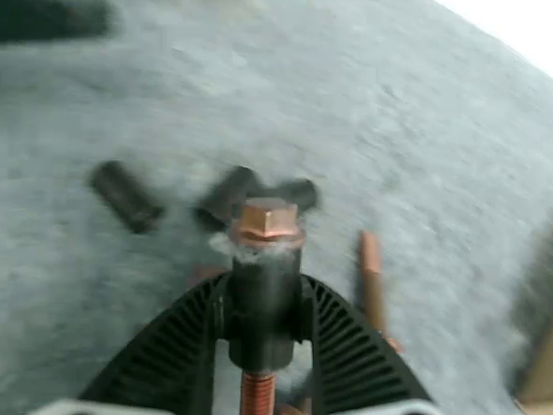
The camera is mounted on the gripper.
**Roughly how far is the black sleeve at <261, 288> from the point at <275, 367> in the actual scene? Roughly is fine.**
24 mm.

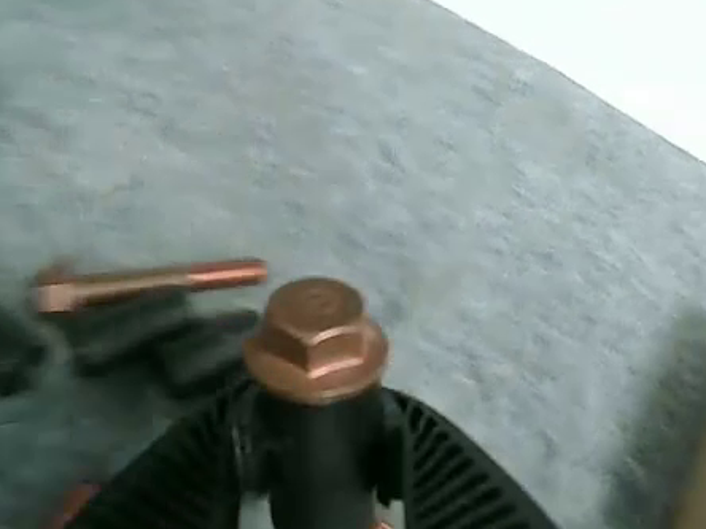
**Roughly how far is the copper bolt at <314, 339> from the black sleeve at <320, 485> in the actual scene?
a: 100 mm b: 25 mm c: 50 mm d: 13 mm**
b

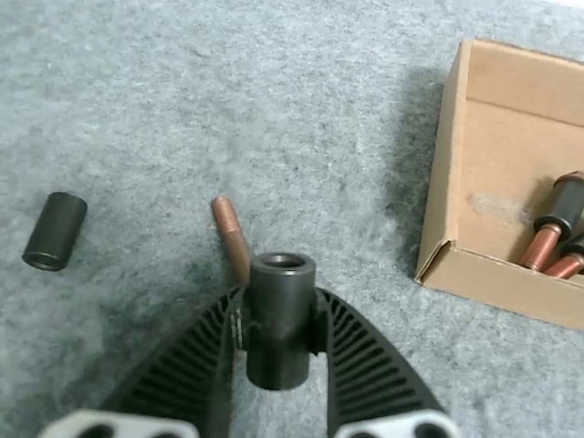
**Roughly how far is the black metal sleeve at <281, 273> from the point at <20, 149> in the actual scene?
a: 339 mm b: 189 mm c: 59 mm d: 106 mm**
b

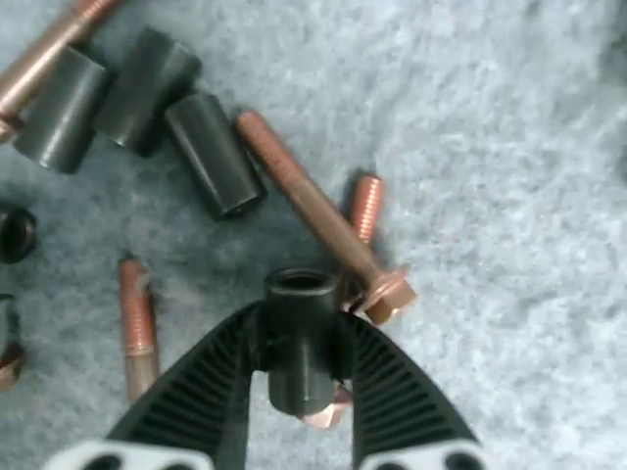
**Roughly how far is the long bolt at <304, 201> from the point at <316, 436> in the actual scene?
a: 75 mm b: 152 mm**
a

